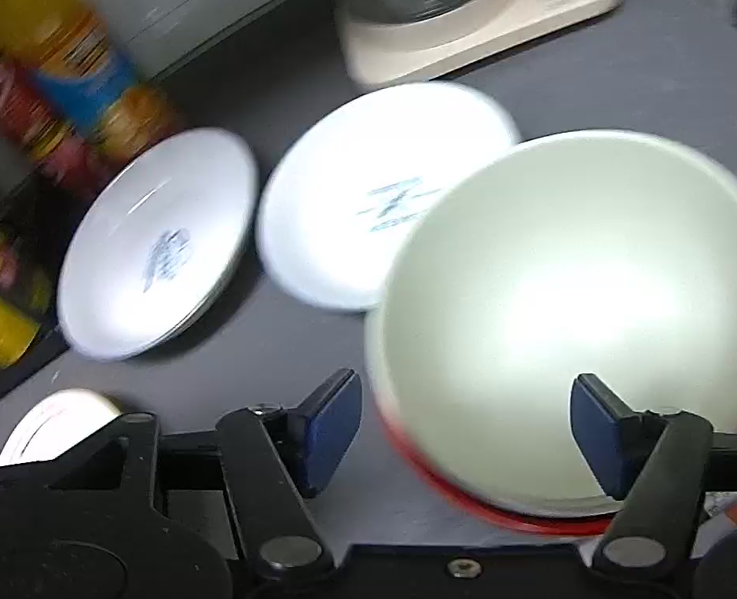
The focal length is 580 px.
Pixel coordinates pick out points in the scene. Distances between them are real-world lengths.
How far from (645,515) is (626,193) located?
19.1 cm

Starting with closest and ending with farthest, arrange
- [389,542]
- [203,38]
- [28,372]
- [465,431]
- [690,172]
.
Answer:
[690,172] → [465,431] → [389,542] → [28,372] → [203,38]

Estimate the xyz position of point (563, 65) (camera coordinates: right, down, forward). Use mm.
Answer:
(140, -172, 385)

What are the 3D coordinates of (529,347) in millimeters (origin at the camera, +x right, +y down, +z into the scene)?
(73, 22, 257)

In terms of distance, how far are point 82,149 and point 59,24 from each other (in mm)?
133

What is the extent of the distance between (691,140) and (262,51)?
40.9 cm

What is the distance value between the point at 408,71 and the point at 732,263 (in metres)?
0.296

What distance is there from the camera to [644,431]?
0.090 m

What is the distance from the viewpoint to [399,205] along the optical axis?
0.379 metres

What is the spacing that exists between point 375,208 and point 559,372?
7.17 inches

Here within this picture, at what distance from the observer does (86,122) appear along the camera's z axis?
44.8 cm

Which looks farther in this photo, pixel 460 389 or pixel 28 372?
pixel 28 372

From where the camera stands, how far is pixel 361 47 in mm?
445

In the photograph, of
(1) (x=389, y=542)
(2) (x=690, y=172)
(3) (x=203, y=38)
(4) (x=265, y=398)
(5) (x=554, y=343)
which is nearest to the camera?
(2) (x=690, y=172)

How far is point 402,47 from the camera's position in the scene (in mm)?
415

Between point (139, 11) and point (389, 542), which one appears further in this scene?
point (139, 11)

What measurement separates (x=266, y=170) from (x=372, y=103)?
0.357ft

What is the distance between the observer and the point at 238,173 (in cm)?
42.4

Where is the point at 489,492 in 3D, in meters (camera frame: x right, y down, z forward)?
(0.041, 0.069, 0.197)

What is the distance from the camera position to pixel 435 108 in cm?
38.0

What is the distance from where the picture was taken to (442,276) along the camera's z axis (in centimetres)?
24.9

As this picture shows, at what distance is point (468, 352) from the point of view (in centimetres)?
25.1

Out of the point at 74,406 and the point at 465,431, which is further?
the point at 74,406
